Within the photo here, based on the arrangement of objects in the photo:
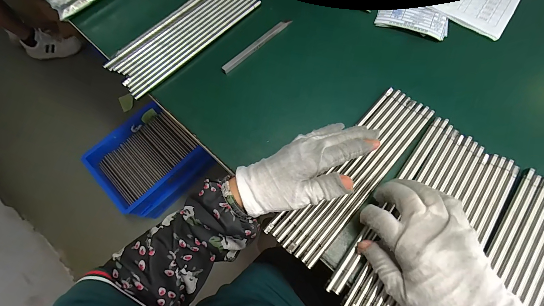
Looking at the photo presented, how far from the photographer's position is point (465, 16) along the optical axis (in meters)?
0.36

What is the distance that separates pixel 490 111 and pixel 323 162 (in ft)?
0.83

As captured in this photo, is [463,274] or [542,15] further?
[542,15]

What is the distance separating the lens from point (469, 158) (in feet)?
0.94

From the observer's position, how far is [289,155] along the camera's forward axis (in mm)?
246

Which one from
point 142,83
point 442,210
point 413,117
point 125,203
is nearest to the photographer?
point 442,210

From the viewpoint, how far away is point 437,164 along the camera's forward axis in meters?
0.28

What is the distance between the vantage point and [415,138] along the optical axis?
0.30m

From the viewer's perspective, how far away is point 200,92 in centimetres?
33.8

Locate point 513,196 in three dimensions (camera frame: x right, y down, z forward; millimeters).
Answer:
(266, 48, 268)

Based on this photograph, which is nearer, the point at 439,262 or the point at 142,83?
the point at 439,262

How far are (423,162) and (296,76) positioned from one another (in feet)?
0.66

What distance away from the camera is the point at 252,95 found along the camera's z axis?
1.145 ft

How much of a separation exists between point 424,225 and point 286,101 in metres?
0.22

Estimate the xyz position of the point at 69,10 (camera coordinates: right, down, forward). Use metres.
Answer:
(-0.327, -0.231, 0.394)

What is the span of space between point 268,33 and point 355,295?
0.35 m

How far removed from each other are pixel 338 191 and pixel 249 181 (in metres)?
0.08

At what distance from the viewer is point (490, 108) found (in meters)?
0.32

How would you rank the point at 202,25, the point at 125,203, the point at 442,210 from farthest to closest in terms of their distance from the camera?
the point at 125,203
the point at 202,25
the point at 442,210

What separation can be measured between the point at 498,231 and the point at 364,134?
17.1cm

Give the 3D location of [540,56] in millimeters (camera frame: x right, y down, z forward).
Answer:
(375, -135, 340)

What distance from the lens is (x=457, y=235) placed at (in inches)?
8.15
